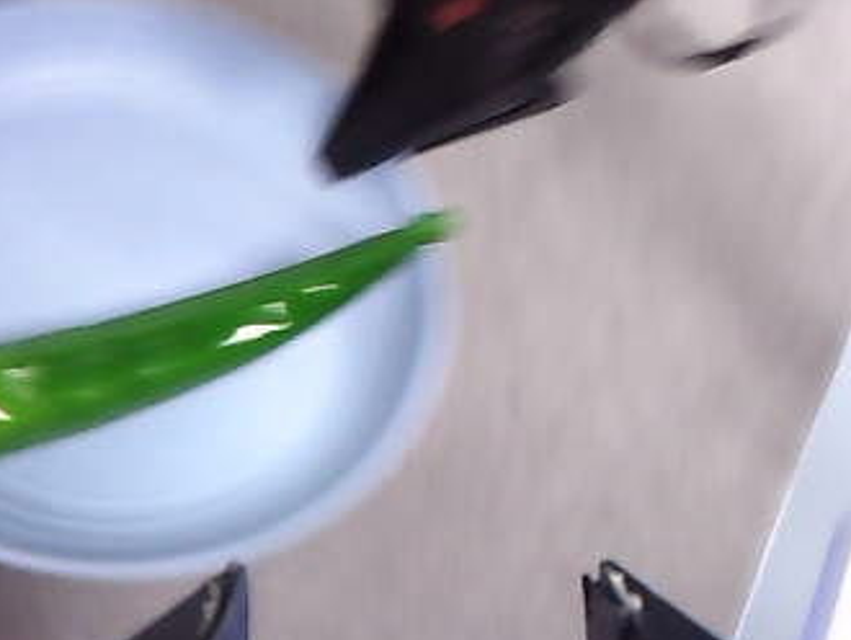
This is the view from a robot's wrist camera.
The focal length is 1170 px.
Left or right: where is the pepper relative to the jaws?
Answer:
Left.
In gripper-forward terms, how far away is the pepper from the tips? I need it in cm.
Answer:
24.9 centimetres.
